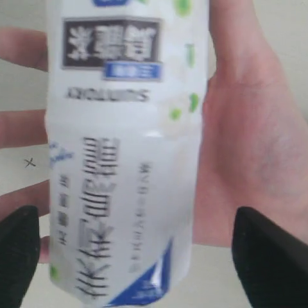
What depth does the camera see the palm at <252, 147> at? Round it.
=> 5 inches
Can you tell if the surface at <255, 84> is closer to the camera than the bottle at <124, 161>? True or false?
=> false
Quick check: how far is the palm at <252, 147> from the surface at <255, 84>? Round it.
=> 1 inch
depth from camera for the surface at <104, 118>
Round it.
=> 3 inches
